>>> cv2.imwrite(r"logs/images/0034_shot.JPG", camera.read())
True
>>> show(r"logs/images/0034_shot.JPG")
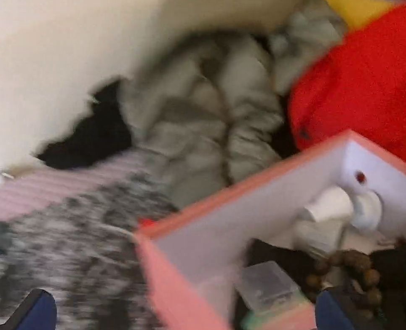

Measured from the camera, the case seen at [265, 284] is 0.305m away.
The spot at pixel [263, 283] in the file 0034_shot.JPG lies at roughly 0.307m from the camera.
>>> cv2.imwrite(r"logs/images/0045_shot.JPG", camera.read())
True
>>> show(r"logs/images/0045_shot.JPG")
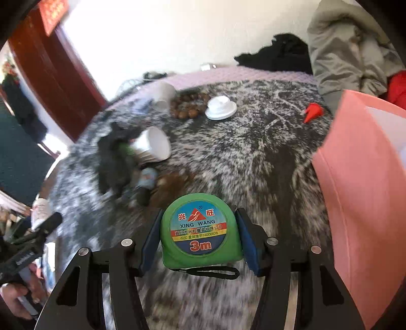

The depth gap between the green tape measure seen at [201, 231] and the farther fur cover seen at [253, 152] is 0.127m.
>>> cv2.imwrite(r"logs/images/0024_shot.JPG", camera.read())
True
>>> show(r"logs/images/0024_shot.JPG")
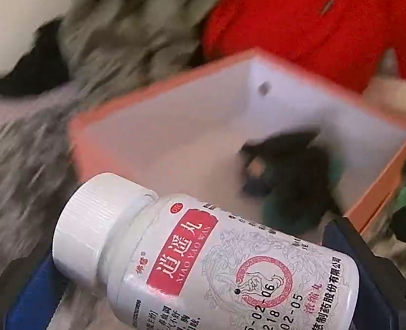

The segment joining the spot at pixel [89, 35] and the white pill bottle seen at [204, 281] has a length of 0.515m.
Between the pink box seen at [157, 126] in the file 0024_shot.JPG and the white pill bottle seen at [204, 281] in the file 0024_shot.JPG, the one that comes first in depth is the white pill bottle.
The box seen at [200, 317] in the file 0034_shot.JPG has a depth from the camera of 0.192m.
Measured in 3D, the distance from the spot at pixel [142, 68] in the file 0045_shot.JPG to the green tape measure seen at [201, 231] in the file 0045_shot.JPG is 0.737m.
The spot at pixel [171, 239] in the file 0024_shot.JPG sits 0.081m from the camera.
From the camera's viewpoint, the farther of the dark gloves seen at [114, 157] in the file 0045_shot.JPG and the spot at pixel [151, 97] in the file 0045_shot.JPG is the spot at pixel [151, 97] in the file 0045_shot.JPG.
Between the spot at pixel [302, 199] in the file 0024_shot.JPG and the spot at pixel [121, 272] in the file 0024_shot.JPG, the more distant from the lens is the spot at pixel [302, 199] in the file 0024_shot.JPG.
